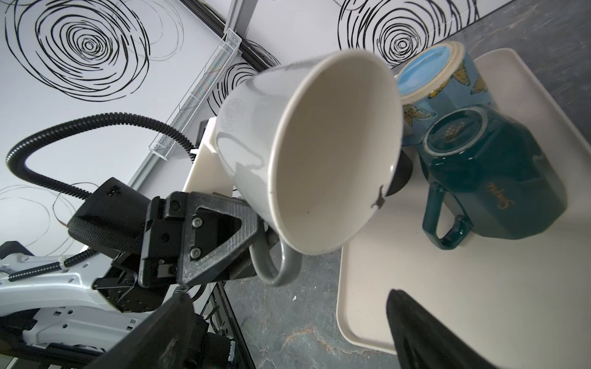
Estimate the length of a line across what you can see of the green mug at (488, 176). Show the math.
True size ~ 12.4 cm
Edge pixels: (478, 105), (498, 237)
Size in pixels = sqrt((498 - 478)**2 + (237 - 105)**2) = 134 px
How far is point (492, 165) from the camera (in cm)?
15.3
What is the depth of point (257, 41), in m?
0.772
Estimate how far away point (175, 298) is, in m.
0.085
